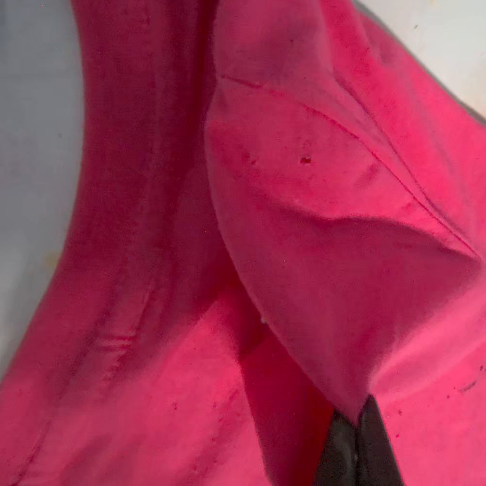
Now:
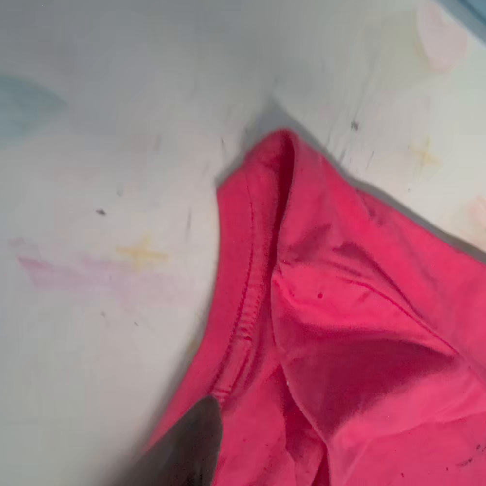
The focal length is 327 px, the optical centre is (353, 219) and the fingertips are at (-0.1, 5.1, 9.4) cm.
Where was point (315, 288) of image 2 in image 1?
[296, 145]
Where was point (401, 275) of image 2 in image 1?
[413, 150]
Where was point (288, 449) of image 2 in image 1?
[249, 408]
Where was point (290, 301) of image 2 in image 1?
[252, 163]
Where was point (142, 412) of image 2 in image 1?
out of view
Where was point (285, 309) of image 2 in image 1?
[238, 178]
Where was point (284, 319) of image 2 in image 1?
[236, 196]
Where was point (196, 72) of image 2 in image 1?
out of view
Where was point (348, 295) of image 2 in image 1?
[348, 166]
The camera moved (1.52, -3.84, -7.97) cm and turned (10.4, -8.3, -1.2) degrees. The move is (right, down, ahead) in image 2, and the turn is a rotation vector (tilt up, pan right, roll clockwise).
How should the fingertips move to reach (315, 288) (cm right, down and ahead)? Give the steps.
In image 1: (296, 145)
Lens distortion: small, but non-square pixels can throw off triangulation
Depth ≈ 19.9 cm
Right of the camera ≈ -2.3 cm
Down from the camera ≈ 3.9 cm
Offset = (right, down, depth) − fingertips = (-2.3, 3.9, 19.9) − (-0.1, 5.1, 9.4) = (-2.2, -1.2, 10.5) cm
Between the fingers? no
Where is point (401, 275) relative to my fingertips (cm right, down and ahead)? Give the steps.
In image 1: (413, 150)
Lens distortion: small, but non-square pixels can throw off triangulation
Depth ≈ 23.0 cm
Right of the camera ≈ 3.4 cm
Down from the camera ≈ 3.7 cm
Offset = (right, down, depth) − fingertips = (3.4, 3.7, 23.0) − (-0.1, 5.1, 9.4) = (3.5, -1.4, 13.6) cm
Between the fingers? no
